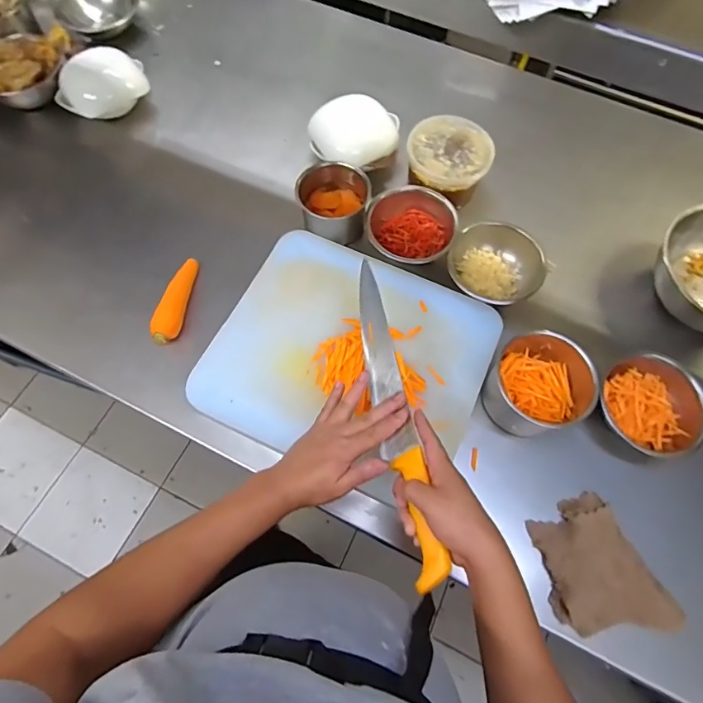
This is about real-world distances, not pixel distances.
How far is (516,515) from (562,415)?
0.159 metres

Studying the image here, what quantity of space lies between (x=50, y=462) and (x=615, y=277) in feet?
5.621

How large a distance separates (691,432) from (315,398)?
0.535 meters

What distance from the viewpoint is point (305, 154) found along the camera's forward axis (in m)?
0.908

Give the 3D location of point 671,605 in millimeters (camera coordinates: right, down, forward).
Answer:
(407, 322, 589)

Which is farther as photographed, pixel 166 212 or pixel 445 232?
pixel 166 212

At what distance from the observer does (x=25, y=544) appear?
4.836ft

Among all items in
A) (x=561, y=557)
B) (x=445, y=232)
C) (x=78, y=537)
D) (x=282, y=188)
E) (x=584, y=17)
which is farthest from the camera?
(x=78, y=537)

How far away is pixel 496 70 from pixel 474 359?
76.0 cm

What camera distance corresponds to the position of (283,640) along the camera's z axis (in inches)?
13.45

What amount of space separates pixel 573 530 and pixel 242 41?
117.6cm

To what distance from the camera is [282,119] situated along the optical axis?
95.1 cm

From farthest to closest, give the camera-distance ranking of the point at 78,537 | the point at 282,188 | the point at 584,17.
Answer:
the point at 78,537, the point at 282,188, the point at 584,17

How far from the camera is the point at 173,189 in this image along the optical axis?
0.902 metres

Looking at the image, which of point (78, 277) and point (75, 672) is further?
point (78, 277)

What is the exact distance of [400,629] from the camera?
1.255ft

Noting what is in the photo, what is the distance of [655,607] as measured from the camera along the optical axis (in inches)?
23.11

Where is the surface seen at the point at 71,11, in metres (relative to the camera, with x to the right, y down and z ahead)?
(-0.624, -0.758, 1.036)

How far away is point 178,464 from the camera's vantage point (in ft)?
5.027

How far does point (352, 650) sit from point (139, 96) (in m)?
1.037

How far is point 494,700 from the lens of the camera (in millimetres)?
412

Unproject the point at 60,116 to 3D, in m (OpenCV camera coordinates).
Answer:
(-0.597, -0.484, 0.956)

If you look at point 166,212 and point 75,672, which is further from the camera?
point 166,212
